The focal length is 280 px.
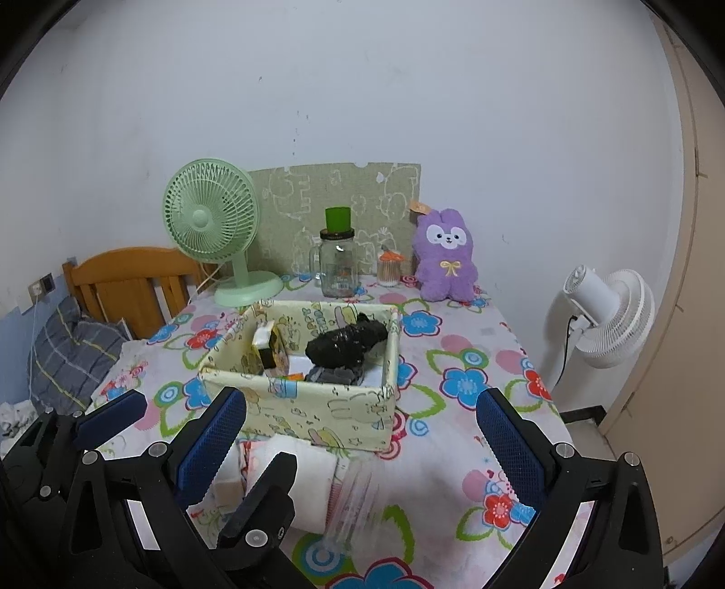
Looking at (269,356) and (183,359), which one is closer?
(269,356)

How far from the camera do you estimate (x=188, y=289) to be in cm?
76.9

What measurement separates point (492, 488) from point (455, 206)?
23.56 inches

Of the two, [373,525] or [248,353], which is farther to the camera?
[248,353]

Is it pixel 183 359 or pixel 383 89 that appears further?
pixel 383 89

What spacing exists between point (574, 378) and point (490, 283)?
0.644 m

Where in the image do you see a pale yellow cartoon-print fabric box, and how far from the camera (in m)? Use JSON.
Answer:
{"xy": [317, 408], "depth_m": 0.237}

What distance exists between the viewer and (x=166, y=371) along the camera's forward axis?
37.4cm

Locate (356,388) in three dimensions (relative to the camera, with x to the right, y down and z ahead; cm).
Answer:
(-0.3, 6.5, 22.6)

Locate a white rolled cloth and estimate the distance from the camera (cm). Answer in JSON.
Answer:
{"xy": [313, 471], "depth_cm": 22.8}

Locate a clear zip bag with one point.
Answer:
(358, 503)

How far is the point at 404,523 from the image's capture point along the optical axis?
196 mm

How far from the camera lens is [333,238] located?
1.753 feet

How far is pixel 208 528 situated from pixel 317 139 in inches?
28.61

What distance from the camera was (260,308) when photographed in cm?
36.8

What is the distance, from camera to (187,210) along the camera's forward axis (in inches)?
16.77

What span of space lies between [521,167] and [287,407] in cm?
71.9

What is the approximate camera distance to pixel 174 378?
1.186 feet

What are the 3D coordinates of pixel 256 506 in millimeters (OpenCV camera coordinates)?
(-36, 67, 74)

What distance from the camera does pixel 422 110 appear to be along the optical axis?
51.4 cm
